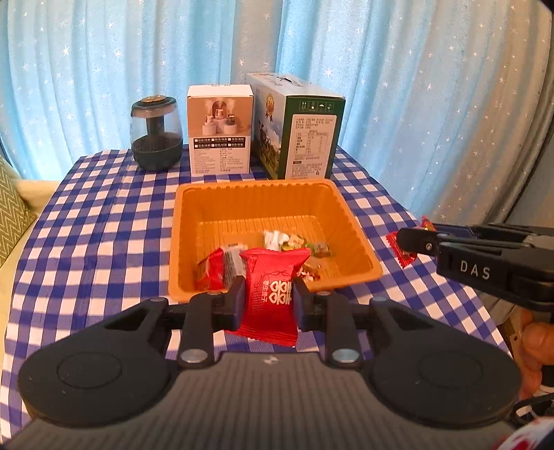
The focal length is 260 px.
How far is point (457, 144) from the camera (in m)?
0.824
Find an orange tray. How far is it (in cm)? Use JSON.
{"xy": [212, 214], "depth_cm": 43.5}
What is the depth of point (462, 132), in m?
0.783
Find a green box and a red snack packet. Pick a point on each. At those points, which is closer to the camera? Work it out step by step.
Green box: pixel (297, 122), depth ≈ 44.7 cm
Red snack packet: pixel (268, 319), depth ≈ 13.1 cm
Comparison: 13.1 < 44.7
Answer: red snack packet
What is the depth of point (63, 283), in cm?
30.4
